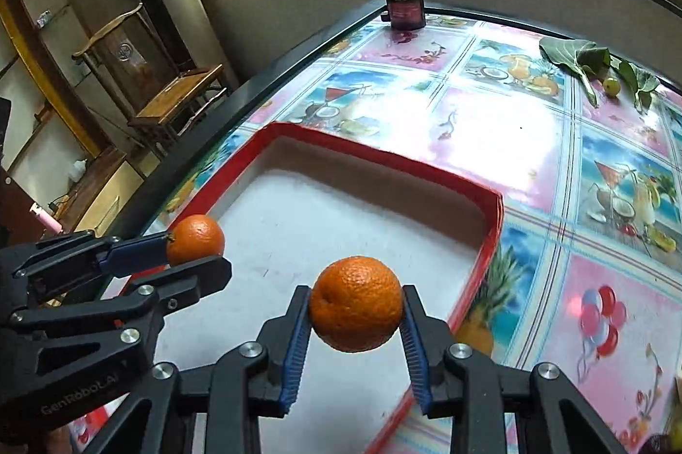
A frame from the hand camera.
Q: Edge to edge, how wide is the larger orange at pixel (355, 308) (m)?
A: about 0.03 m
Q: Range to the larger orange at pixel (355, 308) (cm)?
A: about 10 cm
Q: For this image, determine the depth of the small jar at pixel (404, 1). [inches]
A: about 14 in
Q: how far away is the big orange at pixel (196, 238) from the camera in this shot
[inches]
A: about 5 in
